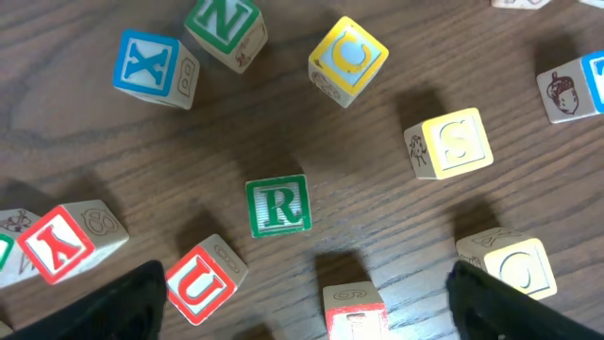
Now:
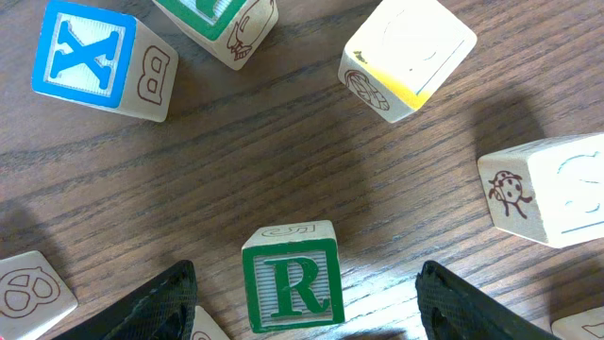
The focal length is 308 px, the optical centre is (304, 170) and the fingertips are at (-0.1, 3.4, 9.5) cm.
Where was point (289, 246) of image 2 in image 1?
[275, 180]
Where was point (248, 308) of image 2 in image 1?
[250, 220]
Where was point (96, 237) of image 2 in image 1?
[142, 190]
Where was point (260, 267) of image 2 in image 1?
[258, 195]
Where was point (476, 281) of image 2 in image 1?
[404, 215]
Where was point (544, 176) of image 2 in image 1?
[431, 134]
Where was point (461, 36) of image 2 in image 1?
[379, 50]
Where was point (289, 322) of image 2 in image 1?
[276, 229]
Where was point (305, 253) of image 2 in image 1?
[285, 185]
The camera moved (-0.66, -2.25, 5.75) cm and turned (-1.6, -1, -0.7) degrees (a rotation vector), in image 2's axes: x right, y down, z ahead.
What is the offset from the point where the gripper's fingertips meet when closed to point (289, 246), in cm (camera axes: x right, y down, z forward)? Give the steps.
Match in image 1: (275, 180)
Lens distortion: small
With the camera's turn undone = (275, 180) rotated by (1.6, 1, 0.7) degrees = (280, 171)
Disparity in y = 171 - 246 = -75 px
Pixels from centre = 171 - 170 = 1 px
Depth = (focal length * move down - pixels from centre * move ahead) / disparity = (308 * (-2.25) - 1 * 5.75) / (-75) = (-693 - 5.75) / (-75) = -698.75 / (-75) = 9.3 cm
Right of the camera = (x - centre x) * depth / focal length = (289 - 304) * 9.3 / 308 = -0.5 cm
Down from the camera = (y - centre y) * depth / focal length = (246 - 170) * 9.3 / 308 = 2.3 cm
From the fingertips = (right, down, depth) - fingertips = (-0.5, 2.3, 9.3) - (-0.1, 3.4, 9.5) = (-0.4, -1.1, -0.2) cm
Would closing now pinch that exact spot? maybe
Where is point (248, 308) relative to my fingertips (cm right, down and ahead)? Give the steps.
Match in image 1: (250, 220)
Lens distortion: small
With the camera's turn undone = (250, 220) rotated by (1.6, 1, 0.7) degrees = (255, 210)
Disparity in y = 210 - 308 = -98 px
Pixels from centre = 210 - 170 = 40 px
Depth = (focal length * move down - pixels from centre * move ahead) / disparity = (308 * (-2.25) - 40 * 5.75) / (-98) = (-693 - 230) / (-98) = -923 / (-98) = 9.4 cm
Right of the camera = (x - centre x) * depth / focal length = (248 - 304) * 9.4 / 308 = -1.7 cm
Down from the camera = (y - centre y) * depth / focal length = (308 - 170) * 9.4 / 308 = 4.2 cm
From the fingertips = (right, down, depth) - fingertips = (-1.7, 4.2, 9.4) - (-0.1, 3.4, 9.5) = (-1.6, 0.8, -0.1) cm
Would closing now pinch that exact spot? yes
